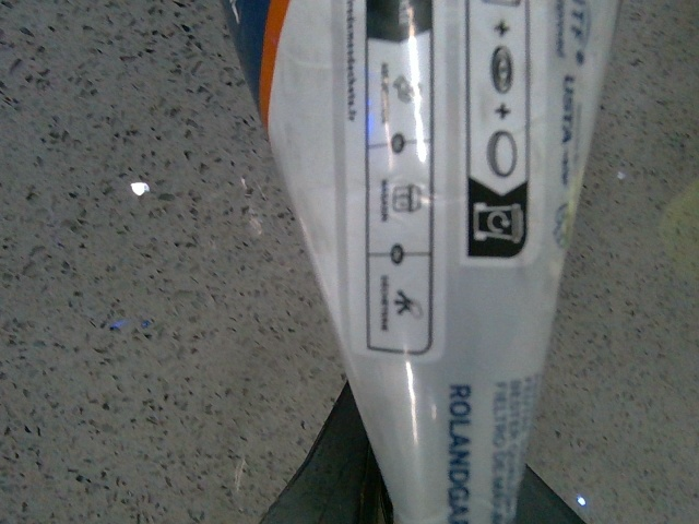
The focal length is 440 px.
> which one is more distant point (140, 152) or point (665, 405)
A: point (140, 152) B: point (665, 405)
B
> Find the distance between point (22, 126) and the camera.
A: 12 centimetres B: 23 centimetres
A
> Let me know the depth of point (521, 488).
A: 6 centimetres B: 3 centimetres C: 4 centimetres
A
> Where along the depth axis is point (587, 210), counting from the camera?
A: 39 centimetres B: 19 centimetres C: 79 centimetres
B
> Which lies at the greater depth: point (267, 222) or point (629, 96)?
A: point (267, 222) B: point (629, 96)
B
